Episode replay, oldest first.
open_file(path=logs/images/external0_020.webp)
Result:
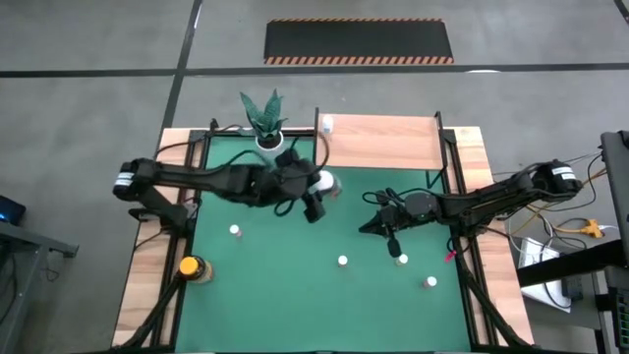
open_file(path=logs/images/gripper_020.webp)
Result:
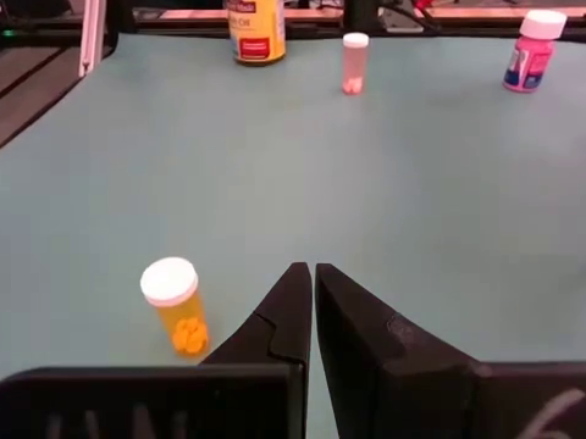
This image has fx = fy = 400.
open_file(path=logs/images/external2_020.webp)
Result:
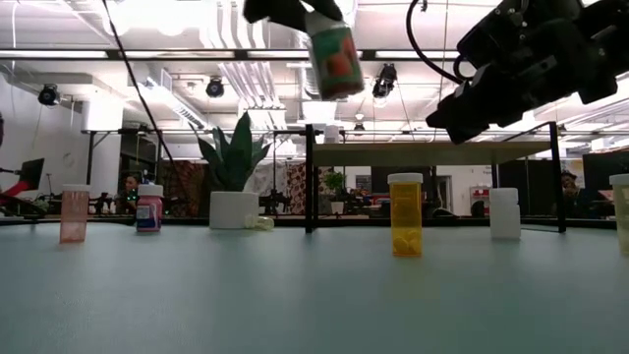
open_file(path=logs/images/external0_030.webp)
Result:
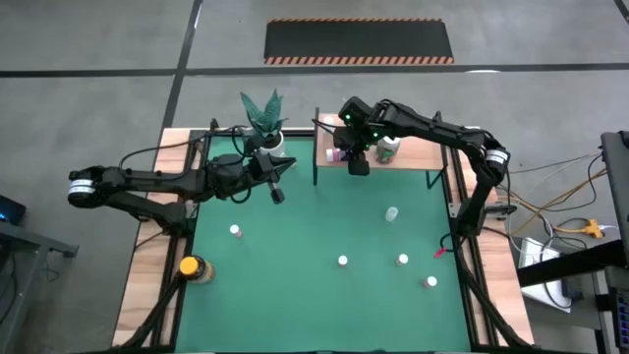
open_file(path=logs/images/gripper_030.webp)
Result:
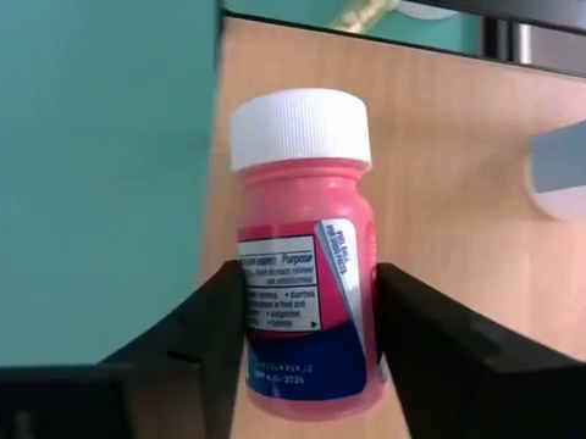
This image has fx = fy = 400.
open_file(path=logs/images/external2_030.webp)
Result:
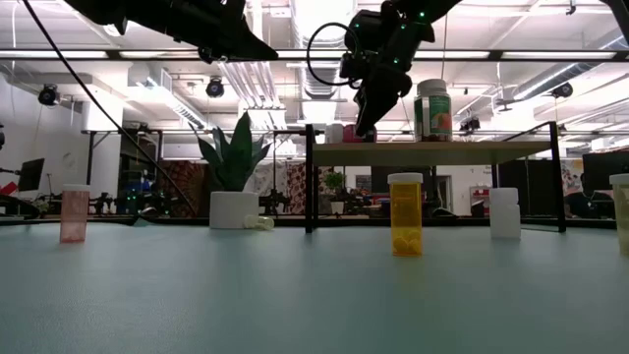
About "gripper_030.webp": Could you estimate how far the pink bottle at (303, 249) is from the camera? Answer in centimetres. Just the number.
8.7

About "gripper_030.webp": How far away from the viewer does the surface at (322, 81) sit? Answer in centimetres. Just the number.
13.8

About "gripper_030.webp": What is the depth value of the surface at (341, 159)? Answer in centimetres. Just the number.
9.0

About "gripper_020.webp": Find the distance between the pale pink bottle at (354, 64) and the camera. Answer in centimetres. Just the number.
45.0

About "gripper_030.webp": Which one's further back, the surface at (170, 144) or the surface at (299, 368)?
surface at (170, 144)

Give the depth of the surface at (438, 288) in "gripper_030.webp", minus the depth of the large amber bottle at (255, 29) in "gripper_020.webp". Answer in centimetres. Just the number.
-37.6

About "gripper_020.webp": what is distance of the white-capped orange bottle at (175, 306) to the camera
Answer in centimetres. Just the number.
19.3

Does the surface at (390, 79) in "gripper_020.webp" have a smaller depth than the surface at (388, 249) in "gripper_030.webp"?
Nope.

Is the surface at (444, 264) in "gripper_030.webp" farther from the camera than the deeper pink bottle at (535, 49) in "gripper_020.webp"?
Nope.

